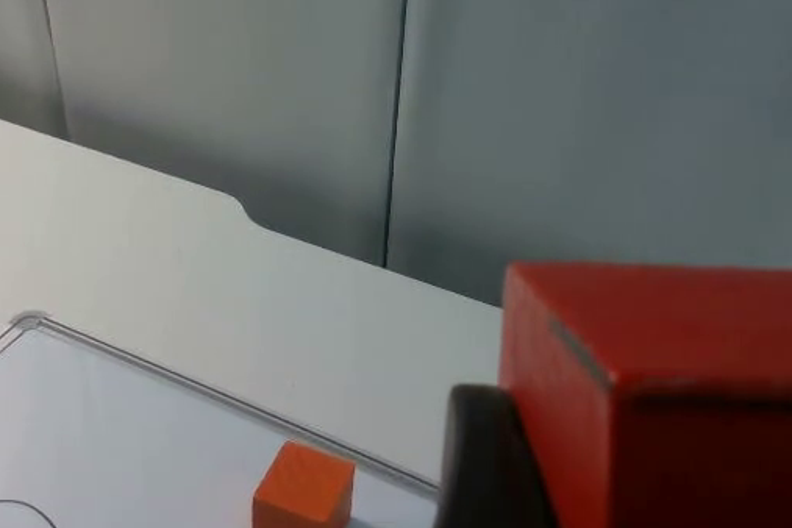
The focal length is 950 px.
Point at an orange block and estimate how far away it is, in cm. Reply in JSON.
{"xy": [303, 495], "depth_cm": 58.3}
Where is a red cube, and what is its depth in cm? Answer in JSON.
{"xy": [678, 391], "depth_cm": 7.4}
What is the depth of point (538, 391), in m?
0.100
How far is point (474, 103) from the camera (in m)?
0.798
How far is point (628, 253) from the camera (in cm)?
80.5
